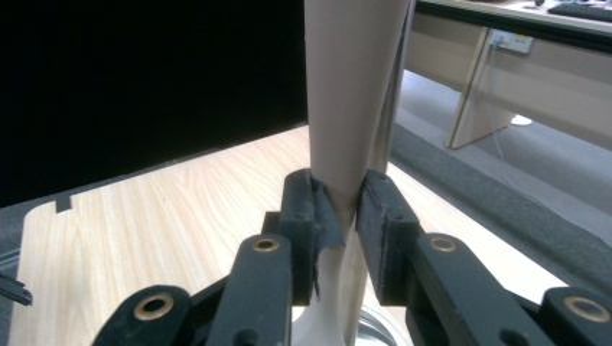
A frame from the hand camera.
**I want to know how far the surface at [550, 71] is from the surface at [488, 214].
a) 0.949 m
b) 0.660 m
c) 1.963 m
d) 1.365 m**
b

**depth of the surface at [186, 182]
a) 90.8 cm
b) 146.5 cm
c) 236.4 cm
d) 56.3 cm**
d

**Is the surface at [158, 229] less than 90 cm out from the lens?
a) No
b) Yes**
b

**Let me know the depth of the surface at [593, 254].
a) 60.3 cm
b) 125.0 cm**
b

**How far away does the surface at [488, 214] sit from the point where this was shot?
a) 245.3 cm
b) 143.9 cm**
b

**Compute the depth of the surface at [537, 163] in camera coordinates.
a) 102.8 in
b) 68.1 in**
b

